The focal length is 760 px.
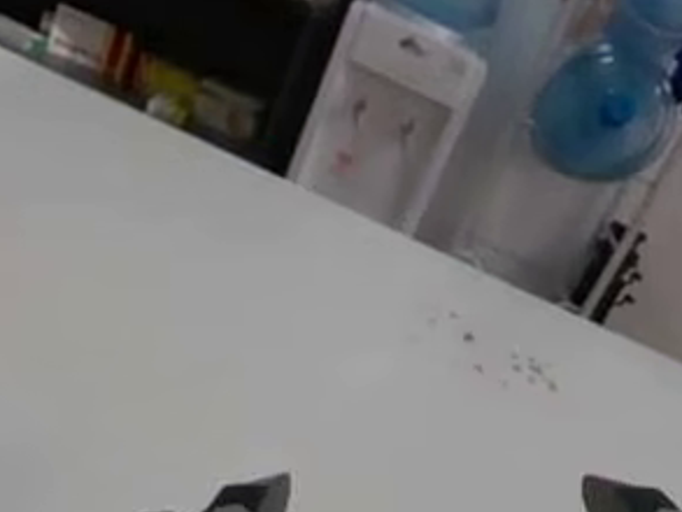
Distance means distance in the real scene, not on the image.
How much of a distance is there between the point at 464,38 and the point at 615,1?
30.9 centimetres

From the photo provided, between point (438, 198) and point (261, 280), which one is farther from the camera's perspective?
point (438, 198)

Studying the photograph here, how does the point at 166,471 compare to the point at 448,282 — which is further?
the point at 448,282

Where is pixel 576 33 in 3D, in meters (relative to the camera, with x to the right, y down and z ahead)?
(0.482, -0.451, 1.553)

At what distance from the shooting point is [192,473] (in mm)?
323

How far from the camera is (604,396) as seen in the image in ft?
1.823

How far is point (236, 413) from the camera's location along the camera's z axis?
0.372 m

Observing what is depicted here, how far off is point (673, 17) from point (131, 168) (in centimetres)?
119.8

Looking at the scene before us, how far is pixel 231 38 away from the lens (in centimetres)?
192.3

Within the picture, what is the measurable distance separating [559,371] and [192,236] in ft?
0.941

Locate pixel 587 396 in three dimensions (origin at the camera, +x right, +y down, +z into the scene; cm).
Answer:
(18.3, 10.4, 54.5)

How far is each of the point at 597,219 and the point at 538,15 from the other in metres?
0.535

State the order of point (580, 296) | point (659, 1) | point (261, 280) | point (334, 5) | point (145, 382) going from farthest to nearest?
point (580, 296)
point (334, 5)
point (659, 1)
point (261, 280)
point (145, 382)

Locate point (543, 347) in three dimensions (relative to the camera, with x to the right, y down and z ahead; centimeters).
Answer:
(16.2, 7.3, 59.4)

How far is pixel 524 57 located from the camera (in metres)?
1.849

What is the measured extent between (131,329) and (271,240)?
7.18 inches

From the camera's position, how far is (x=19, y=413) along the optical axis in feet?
1.041

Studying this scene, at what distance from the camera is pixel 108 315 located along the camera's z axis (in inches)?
15.94

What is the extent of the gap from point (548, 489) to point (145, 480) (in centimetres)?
22.4

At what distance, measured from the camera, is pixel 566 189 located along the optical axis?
195.2cm

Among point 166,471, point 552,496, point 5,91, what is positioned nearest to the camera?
point 166,471

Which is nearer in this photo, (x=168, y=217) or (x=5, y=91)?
(x=168, y=217)

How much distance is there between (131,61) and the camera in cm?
195.6
